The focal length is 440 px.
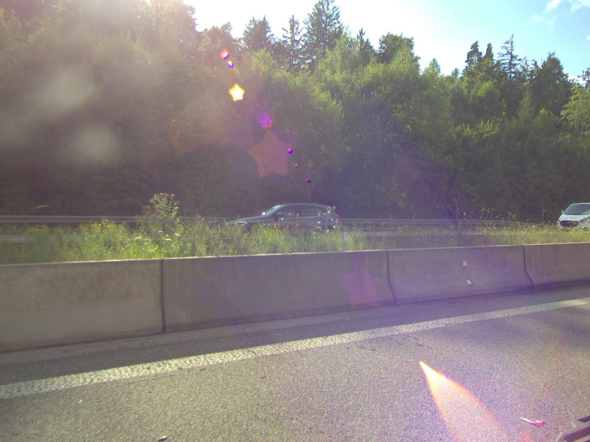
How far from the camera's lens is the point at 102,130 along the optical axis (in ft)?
75.5

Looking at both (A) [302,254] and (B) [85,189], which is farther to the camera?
(B) [85,189]

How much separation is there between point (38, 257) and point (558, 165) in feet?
168

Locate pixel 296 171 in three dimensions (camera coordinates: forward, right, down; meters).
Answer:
(32.70, 0.20, -3.58)

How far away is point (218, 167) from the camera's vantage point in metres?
27.3

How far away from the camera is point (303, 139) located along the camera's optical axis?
29.8 metres

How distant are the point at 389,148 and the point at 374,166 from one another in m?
1.68

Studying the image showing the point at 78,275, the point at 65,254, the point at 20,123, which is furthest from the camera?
the point at 20,123

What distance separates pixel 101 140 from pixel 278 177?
12900 mm

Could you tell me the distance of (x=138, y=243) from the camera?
18.9 ft

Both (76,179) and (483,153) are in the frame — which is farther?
(483,153)

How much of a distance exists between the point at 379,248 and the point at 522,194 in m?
40.5

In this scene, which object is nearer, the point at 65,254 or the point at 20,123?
the point at 65,254

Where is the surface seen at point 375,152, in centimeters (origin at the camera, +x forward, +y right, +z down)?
(3197, 602, -494)

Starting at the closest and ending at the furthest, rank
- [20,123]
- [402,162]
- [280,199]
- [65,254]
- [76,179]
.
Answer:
[65,254], [20,123], [76,179], [280,199], [402,162]

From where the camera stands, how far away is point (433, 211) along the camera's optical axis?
37.2 metres

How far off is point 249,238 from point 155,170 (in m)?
20.0

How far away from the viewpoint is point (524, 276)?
332 inches

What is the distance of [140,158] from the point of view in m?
24.7

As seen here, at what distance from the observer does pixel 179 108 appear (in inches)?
1041

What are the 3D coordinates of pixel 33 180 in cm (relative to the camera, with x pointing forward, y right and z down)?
(2376, -1352, -203)

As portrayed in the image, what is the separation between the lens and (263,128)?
109 feet

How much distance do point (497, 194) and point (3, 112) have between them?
124 feet
